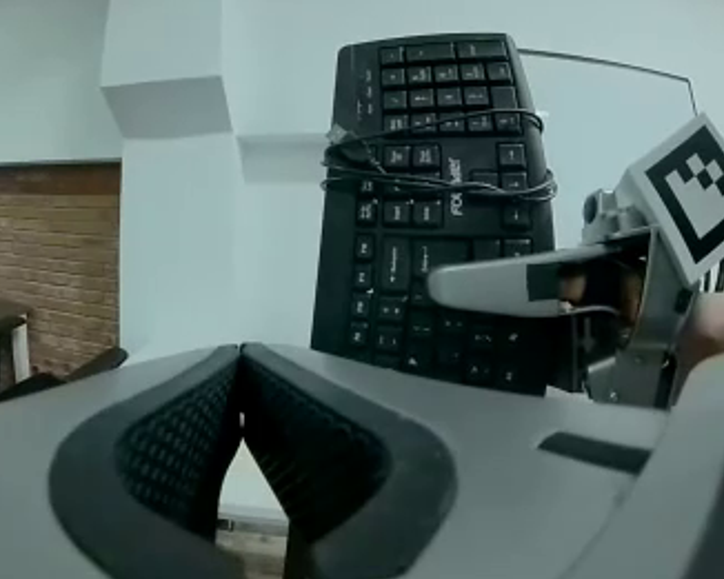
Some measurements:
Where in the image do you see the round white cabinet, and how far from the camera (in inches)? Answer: I don't see any round white cabinet in this image.
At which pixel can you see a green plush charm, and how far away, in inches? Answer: I don't see the green plush charm anywhere in the frame.
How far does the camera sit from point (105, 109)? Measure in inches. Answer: About 33.1 inches
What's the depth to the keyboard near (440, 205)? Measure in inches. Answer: About 8.7 inches
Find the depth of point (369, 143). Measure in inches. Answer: About 8.8 inches
